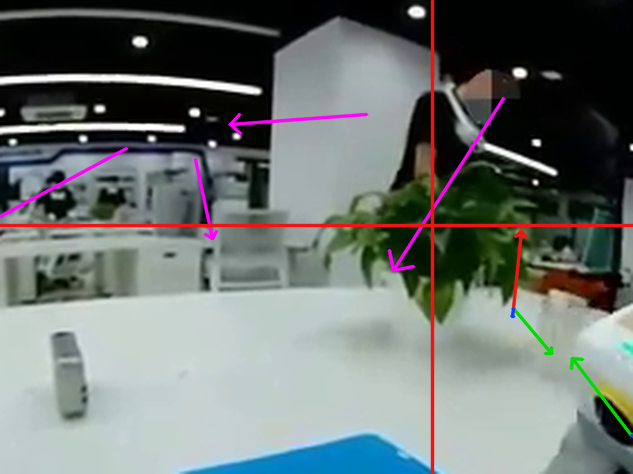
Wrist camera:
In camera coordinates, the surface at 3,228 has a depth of 14.9 feet.
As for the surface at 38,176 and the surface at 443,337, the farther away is the surface at 38,176.
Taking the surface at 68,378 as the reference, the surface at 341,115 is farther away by 9.2 feet.
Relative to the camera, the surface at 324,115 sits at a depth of 11.1 feet.
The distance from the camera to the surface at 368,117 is 10.8 feet.
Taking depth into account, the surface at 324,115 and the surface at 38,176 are 11.2 feet apart.
